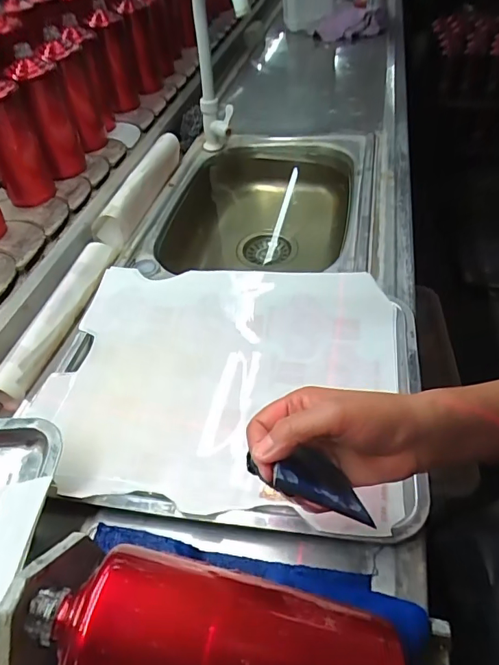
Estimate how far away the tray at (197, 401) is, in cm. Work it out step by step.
Endpoints: (46, 377), (418, 388)
Physical span ~ 38.6 cm
Span in pixels = sqrt((418 - 46)**2 + (388 - 377)**2) = 372 px
Focal length ~ 470 px
Depth = focal length * physical span / span in pixels = 470 * 38.6 / 372 = 48.8 cm
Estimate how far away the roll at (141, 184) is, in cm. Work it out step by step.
Endpoints: (175, 135), (103, 243)
Physical span ~ 21.3 cm
Span in pixels = sqrt((175 - 103)**2 + (243 - 135)**2) = 130 px
Depth = focal length * physical span / span in pixels = 470 * 21.3 / 130 = 77.0 cm
